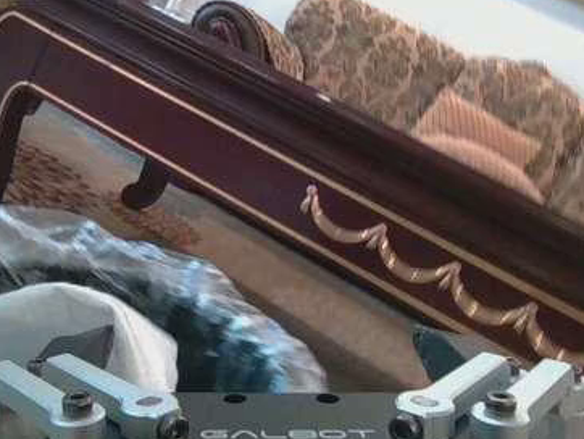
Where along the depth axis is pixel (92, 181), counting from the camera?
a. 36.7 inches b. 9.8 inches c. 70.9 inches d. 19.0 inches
c. 70.9 inches
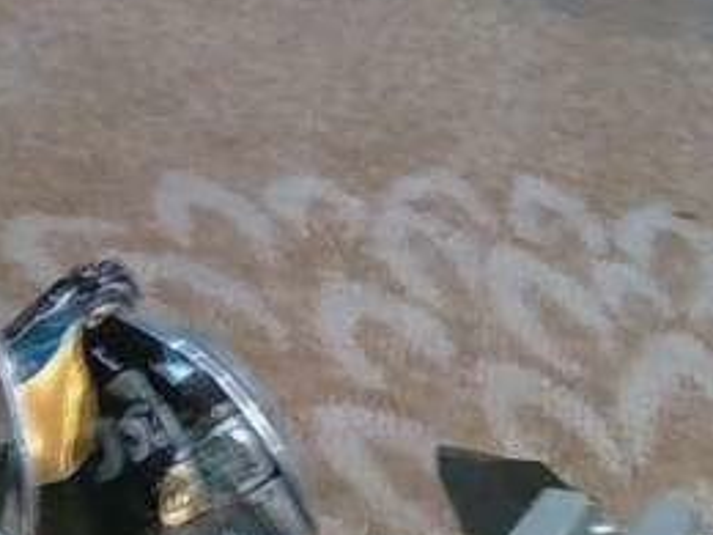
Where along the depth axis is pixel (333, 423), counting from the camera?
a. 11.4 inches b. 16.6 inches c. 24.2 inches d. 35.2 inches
a. 11.4 inches
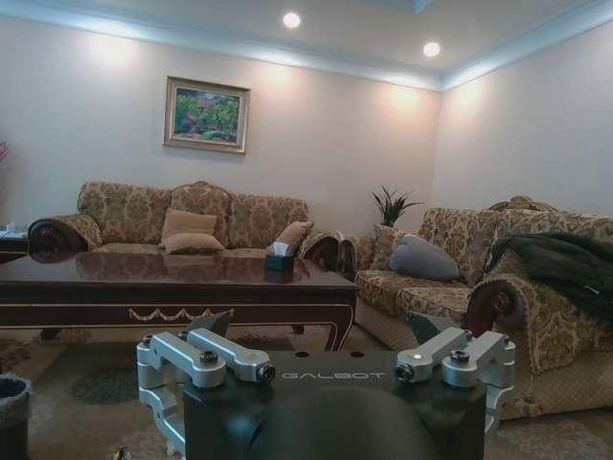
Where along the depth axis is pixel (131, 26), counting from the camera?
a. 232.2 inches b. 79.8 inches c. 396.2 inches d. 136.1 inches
d. 136.1 inches
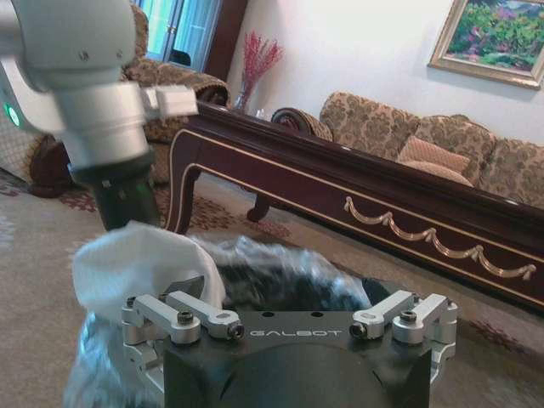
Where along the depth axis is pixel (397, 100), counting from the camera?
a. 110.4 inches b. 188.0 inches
a. 110.4 inches
